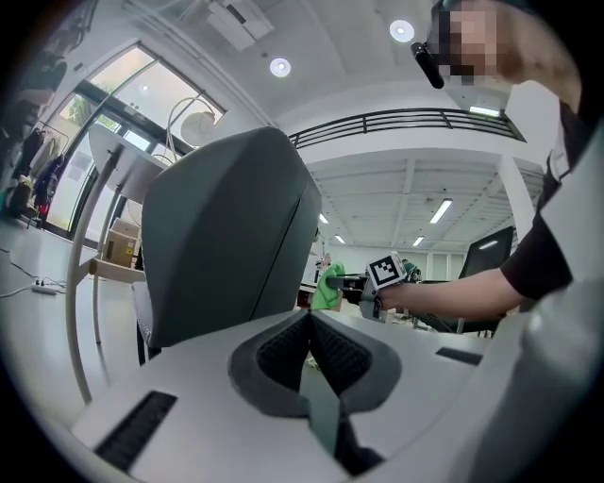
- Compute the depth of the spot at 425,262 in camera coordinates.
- 527.8 cm
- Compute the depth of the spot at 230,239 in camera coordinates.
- 19.4 cm
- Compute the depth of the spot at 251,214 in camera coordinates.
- 21.6 cm
